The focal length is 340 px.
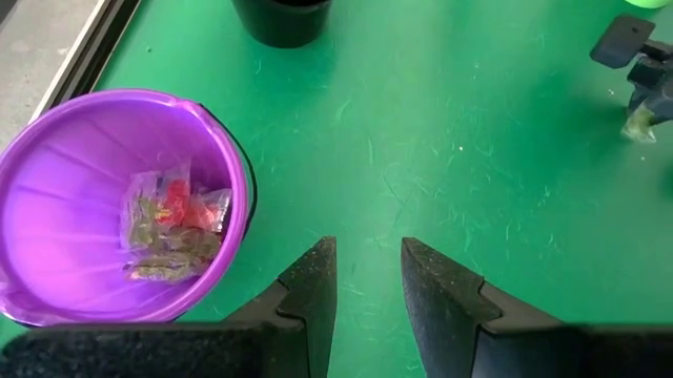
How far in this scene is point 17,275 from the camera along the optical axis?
0.22m

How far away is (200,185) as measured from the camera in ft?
1.04

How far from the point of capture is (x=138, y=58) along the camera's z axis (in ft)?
1.28

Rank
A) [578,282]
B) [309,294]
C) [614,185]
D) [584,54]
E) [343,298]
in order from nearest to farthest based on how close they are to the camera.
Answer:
1. [309,294]
2. [343,298]
3. [578,282]
4. [614,185]
5. [584,54]

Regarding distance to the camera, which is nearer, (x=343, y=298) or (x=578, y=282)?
(x=343, y=298)

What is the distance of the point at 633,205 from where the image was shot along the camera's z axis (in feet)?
1.32

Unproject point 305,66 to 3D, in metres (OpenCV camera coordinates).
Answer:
(-0.041, -0.150, 0.406)

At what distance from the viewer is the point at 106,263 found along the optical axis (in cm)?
29.4

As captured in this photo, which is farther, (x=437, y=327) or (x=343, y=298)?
(x=343, y=298)

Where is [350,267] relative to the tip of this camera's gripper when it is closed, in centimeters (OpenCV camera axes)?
(0.2, 6.0, 25.2)

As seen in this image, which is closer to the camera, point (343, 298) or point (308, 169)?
point (343, 298)

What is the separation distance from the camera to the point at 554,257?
0.38 m

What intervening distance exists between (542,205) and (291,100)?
0.32 m

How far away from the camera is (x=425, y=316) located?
84 mm

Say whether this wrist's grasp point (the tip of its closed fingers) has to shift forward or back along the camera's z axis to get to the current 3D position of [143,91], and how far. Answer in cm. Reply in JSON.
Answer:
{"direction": "forward", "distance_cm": 13.0}

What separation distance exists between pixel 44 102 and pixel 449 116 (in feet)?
1.47

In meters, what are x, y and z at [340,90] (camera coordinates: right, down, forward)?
(0.001, -0.120, 0.403)

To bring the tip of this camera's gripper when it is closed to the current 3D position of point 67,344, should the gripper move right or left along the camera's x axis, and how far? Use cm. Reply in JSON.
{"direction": "left", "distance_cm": 3.8}

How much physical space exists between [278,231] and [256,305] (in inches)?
11.95

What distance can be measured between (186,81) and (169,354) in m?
0.41

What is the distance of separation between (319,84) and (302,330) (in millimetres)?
379

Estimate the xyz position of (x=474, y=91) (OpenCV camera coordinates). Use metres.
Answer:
(0.167, -0.124, 0.418)

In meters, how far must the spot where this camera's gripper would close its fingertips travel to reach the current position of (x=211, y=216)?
0.22

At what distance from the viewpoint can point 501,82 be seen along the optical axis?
424mm

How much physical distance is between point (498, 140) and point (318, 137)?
21.6 centimetres

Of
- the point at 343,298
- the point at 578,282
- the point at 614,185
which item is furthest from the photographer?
the point at 614,185

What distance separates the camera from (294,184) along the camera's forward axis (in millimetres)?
374
